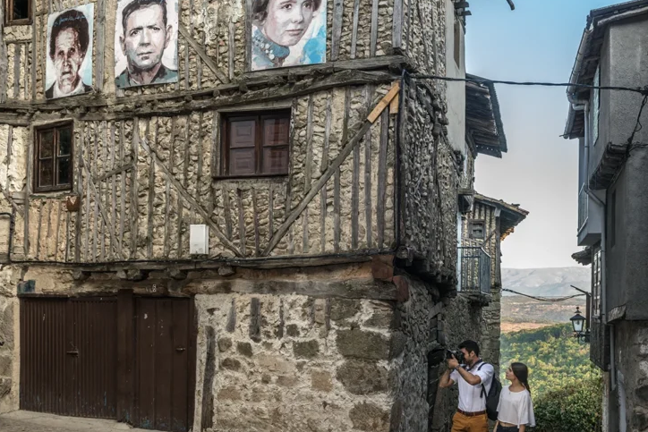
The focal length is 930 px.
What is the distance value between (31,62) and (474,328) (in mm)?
9901

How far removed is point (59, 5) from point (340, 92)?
14.6ft

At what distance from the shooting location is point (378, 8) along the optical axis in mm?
10301

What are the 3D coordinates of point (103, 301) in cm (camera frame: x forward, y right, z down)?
(1222, -291, 113)

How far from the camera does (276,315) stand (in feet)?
34.5

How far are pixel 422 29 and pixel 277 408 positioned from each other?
190 inches

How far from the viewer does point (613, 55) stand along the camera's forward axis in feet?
44.1

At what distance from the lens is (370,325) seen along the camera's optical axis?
9943 mm

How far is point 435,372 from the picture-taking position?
39.9ft

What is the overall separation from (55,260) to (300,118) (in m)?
4.04

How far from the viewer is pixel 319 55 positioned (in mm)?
10485

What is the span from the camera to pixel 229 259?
35.3 ft

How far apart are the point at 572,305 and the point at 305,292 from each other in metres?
62.0

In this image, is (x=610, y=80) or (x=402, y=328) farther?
(x=610, y=80)

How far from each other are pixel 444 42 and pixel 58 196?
570cm

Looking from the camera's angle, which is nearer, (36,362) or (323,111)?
(323,111)

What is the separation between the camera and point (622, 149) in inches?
509

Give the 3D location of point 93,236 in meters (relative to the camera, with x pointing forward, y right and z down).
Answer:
(11.92, -2.97, 0.27)

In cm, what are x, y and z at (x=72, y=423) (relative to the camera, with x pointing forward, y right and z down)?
(1195, -324, 268)

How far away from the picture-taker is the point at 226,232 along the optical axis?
429 inches
